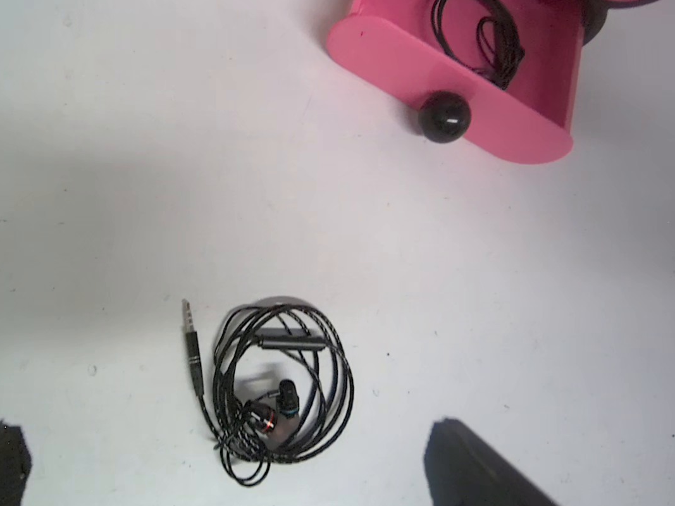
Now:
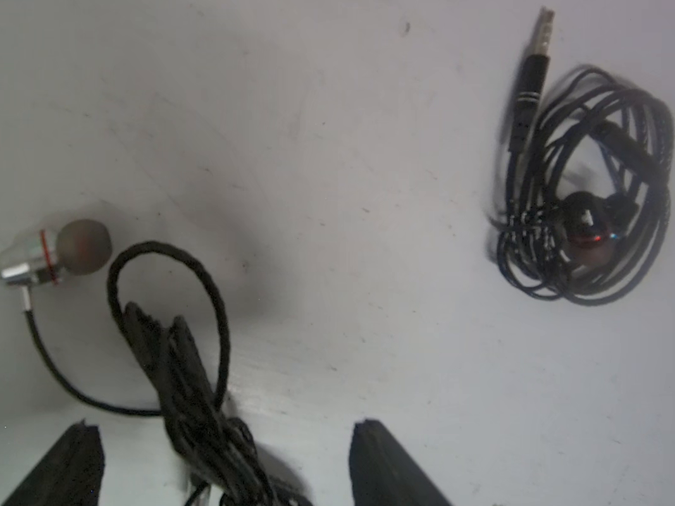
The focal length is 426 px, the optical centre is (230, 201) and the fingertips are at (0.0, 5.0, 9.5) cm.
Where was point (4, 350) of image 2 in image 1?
out of view
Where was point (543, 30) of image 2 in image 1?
[187, 315]
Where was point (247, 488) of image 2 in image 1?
out of view
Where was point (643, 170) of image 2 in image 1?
[317, 345]
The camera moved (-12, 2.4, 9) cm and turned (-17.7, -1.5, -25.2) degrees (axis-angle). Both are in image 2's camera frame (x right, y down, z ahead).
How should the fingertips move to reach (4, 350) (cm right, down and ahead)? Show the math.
Same point in image 1: out of view, so can't triangulate
Depth by eye ≈ 10.0 cm
Right of the camera ≈ -5.3 cm
Down from the camera ≈ 3.3 cm
From the fingertips = (right, down, depth) - fingertips = (-5.3, 3.3, 10.0) - (0.0, 5.0, 9.5) = (-5.3, -1.7, 0.5) cm
Is that point where the fingertips would close? no
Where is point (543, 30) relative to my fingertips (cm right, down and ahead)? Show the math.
Same point in image 1: (187, 315)
Lens distortion: small
Without the rotation = (187, 315) rotated by (17.7, 1.5, 25.2) degrees = (184, 159)
Disparity in x = 184 - 543 = -359 px
Pixels from centre = 184 - 230 = -46 px
Depth = (focal length × move right - pixels from centre × move ahead) / disparity = (426 × (-12) - (-46) × 9) / (-359) = (-5112 - (-414)) / (-359) = -4698 / (-359) = 13.1 cm
Right of the camera ≈ 9.7 cm
Down from the camera ≈ -5.0 cm
From the fingertips = (right, down, depth) - fingertips = (9.7, -5.0, 13.1) - (0.0, 5.0, 9.5) = (9.7, -10.0, 3.6) cm
Is that point where the fingertips would close? no
